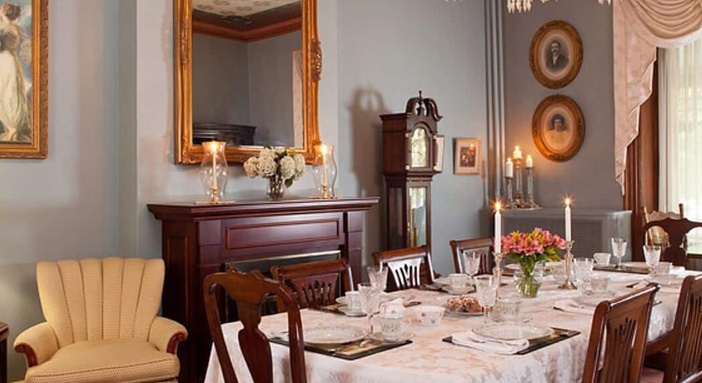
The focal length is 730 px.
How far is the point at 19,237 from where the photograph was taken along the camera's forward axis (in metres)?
3.97

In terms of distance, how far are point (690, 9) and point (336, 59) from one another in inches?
118

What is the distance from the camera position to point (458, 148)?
6.71 m

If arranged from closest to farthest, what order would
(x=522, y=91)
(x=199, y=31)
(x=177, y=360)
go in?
(x=177, y=360), (x=199, y=31), (x=522, y=91)

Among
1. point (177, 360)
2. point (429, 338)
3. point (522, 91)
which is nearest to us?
point (429, 338)

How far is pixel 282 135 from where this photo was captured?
4.93m

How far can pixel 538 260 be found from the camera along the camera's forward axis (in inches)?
123

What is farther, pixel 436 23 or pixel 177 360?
pixel 436 23

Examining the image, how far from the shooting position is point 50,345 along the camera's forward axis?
3539 millimetres

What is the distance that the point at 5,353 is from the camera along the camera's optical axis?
11.1 feet

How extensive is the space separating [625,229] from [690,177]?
68 centimetres

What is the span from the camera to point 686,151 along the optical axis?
629 cm

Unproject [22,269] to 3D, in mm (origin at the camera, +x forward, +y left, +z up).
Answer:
(3987, 1800, -426)

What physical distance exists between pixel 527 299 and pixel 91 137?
264 centimetres

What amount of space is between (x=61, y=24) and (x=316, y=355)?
2.83 metres

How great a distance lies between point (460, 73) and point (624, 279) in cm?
349

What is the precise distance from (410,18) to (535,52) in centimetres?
143

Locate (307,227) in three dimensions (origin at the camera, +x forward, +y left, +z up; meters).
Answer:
(4.64, 0.27, -0.23)

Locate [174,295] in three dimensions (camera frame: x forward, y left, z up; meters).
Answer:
(4.14, 1.00, -0.59)

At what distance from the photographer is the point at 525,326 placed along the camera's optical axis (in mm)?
2577

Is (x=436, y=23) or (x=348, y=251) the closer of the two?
(x=348, y=251)

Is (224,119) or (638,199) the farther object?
(638,199)

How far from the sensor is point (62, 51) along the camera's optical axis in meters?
4.16
